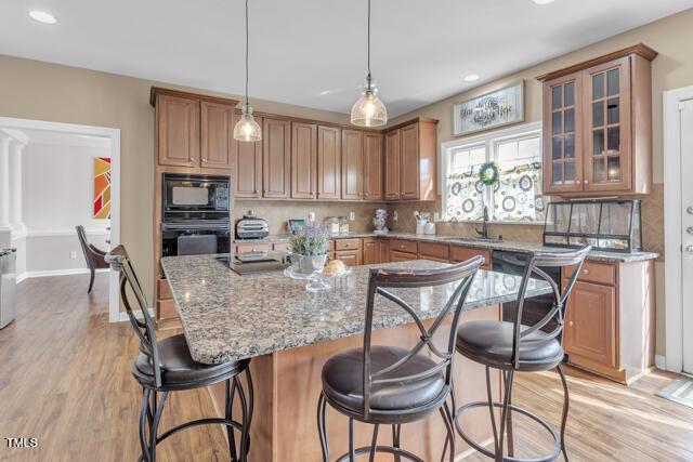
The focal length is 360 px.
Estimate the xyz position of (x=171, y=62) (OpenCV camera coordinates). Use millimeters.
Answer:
(-1802, -1741, 3666)

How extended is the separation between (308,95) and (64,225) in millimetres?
5768

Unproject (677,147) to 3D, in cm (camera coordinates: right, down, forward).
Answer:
(252, -64, 271)

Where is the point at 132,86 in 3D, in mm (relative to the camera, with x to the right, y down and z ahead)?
(-2424, -1644, 4031)

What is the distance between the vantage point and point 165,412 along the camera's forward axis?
2201mm

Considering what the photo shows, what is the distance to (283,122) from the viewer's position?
4.69 meters

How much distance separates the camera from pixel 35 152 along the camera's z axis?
6.73 metres

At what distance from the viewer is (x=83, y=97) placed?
3840 millimetres

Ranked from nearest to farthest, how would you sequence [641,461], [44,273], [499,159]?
[641,461] → [499,159] → [44,273]

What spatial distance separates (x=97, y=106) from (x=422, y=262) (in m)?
3.87

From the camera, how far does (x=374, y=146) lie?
543 cm

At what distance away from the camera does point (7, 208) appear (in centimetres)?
580

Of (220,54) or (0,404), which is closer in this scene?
(0,404)

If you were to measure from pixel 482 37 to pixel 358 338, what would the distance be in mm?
2940

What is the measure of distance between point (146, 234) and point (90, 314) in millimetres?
1234

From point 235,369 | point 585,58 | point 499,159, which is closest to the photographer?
point 235,369

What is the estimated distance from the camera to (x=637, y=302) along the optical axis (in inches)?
106

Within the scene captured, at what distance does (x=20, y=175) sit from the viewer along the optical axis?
21.0 feet

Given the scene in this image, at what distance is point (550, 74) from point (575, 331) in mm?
2219

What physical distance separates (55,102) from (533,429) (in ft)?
16.7

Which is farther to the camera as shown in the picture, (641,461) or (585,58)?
(585,58)

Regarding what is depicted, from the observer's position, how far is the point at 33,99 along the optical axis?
3.64 meters

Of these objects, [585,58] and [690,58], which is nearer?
[690,58]
